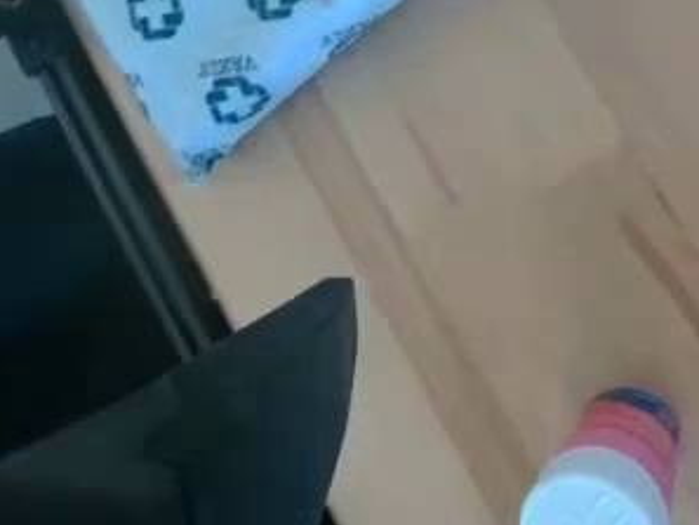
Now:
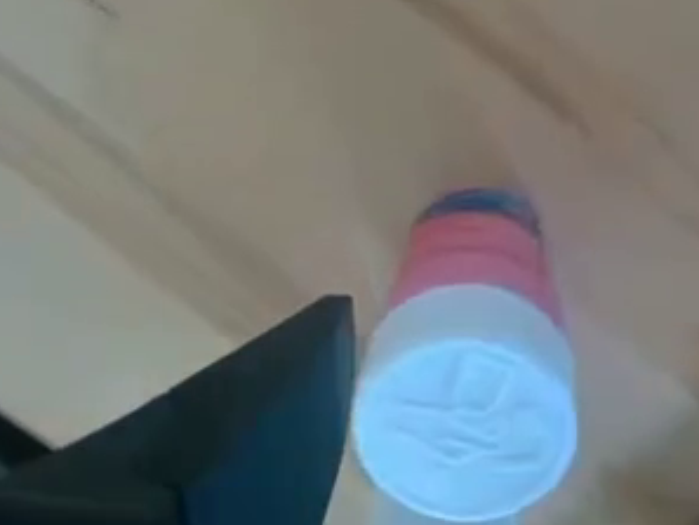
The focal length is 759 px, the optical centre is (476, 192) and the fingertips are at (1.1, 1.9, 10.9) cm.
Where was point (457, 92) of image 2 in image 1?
[649, 321]
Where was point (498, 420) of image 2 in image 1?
out of view
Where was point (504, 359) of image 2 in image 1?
[625, 505]
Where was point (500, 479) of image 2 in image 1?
out of view
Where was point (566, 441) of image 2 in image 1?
out of view
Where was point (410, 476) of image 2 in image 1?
out of view
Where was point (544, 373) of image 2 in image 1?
[648, 524]
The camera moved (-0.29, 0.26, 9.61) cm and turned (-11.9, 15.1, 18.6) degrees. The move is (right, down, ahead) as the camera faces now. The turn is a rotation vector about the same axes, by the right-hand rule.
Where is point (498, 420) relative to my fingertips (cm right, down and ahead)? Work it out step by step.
In image 1: out of view, so can't triangulate
Depth by eye ≈ 12.9 cm
Right of the camera = (x - centre x) × depth / focal length = (498 - 476) × 12.9 / 759 = 0.4 cm
Down from the camera = (y - centre y) × depth / focal length = (420 - 192) × 12.9 / 759 = 3.9 cm
From the fingertips = (right, down, depth) - fingertips = (0.4, 3.9, 12.9) - (1.1, 1.9, 10.9) = (-0.7, 2.0, 2.0) cm
Between the fingers? no
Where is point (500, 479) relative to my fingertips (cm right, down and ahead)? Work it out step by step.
In image 1: out of view, so can't triangulate
Depth by eye ≈ 13.1 cm
Right of the camera = (x - centre x) × depth / focal length = (500 - 476) × 13.1 / 759 = 0.4 cm
Down from the camera = (y - centre y) × depth / focal length = (479 - 192) × 13.1 / 759 = 5.0 cm
From the fingertips = (right, down, depth) - fingertips = (0.4, 5.0, 13.1) - (1.1, 1.9, 10.9) = (-0.7, 3.1, 2.2) cm
Between the fingers? no
